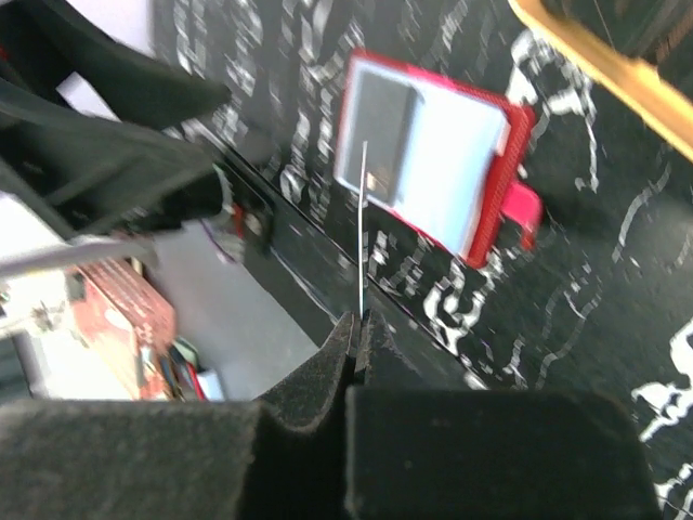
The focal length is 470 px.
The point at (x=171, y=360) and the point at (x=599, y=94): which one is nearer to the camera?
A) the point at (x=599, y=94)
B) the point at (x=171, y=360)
A)
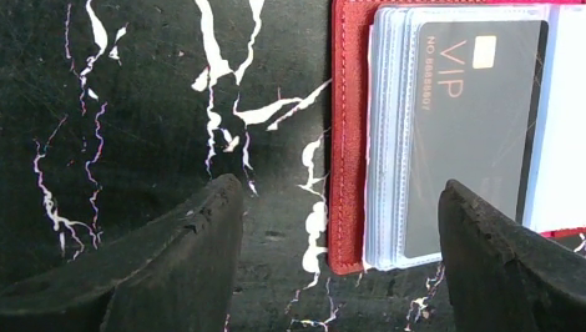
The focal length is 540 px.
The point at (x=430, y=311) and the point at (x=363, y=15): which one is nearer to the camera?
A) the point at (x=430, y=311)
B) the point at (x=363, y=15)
B)
